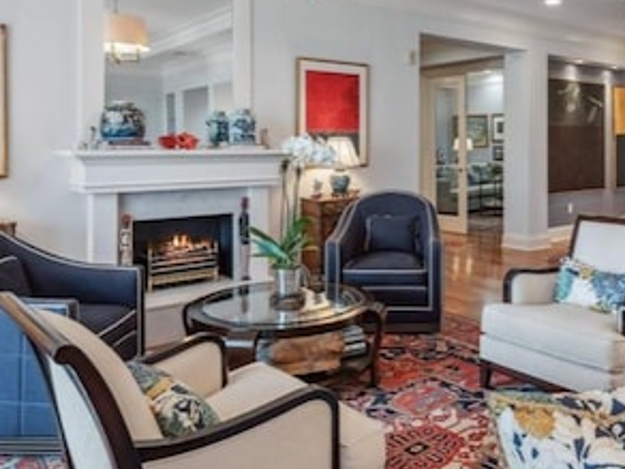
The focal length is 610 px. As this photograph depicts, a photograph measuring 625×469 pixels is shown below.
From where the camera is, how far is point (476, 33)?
20.4ft

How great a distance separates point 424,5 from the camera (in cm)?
567

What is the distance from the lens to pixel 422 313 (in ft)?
13.3

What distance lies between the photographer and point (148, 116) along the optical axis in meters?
4.53

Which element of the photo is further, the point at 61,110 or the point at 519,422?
the point at 61,110

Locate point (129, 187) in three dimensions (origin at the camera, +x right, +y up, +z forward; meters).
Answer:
(-1.16, 0.35, 4.38)

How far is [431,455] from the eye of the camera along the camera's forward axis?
8.58ft

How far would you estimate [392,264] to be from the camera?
4.14 metres

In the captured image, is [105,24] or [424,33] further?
[424,33]

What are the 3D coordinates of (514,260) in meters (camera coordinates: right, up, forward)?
(2.25, -0.28, 6.58)

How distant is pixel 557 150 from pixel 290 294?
5544mm

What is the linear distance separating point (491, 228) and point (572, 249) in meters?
5.27

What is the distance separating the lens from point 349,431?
193cm

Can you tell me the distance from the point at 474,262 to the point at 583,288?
11.6 ft

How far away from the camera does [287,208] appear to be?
5.16m

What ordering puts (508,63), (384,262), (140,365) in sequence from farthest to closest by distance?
(508,63) → (384,262) → (140,365)

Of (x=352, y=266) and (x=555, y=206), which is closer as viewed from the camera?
(x=352, y=266)

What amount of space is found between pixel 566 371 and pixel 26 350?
225cm

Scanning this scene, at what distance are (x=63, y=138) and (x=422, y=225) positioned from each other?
7.98 feet

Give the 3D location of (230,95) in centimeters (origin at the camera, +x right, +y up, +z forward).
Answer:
(-60, 111, 489)

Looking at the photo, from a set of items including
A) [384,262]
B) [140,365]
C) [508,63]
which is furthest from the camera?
[508,63]

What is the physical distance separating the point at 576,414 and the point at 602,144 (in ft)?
27.0

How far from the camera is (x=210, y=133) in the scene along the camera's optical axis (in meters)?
4.85
